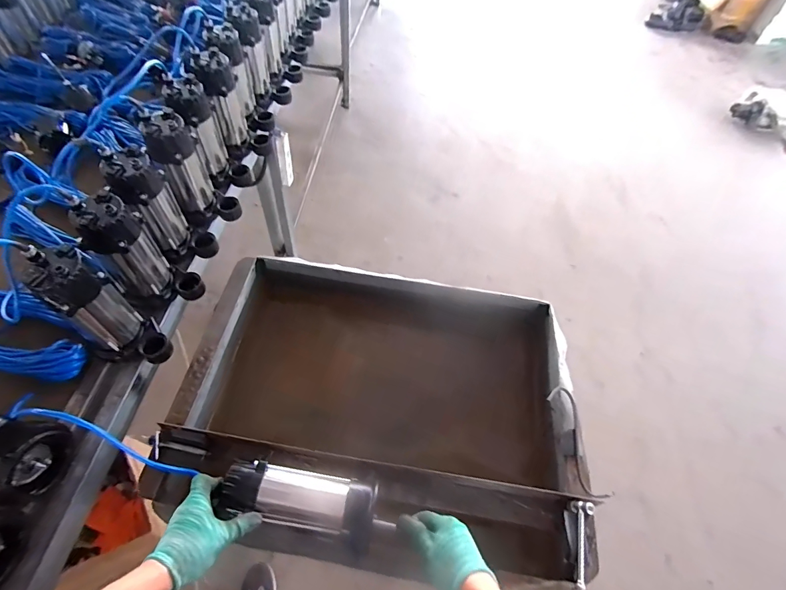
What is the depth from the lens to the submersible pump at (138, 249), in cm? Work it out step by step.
Opposite edges: (85, 198), (190, 301)
Physical span parallel to the image plane ≈ 28.7 cm
Apparent span = sqrt((190 - 85)^2 + (301 - 198)^2) = 147 px
Focal length ≈ 390 px
Distance = focal length * physical span / apparent span = 390 * 28.7 / 147 = 76.1 cm
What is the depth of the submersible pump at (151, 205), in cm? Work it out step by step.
Opposite edges: (113, 152), (203, 258)
Physical span parallel to the image plane ≈ 29.7 cm
Apparent span = sqrt((203 - 113)^2 + (258 - 152)^2) = 139 px
Distance = focal length * physical span / apparent span = 390 * 29.7 / 139 = 83.3 cm
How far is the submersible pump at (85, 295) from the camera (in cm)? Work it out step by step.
Opposite edges: (18, 242), (156, 364)
Physical span parallel to the image plane ≈ 33.2 cm
Apparent span = sqrt((156 - 18)^2 + (364 - 242)^2) = 184 px
Distance = focal length * physical span / apparent span = 390 * 33.2 / 184 = 70.4 cm
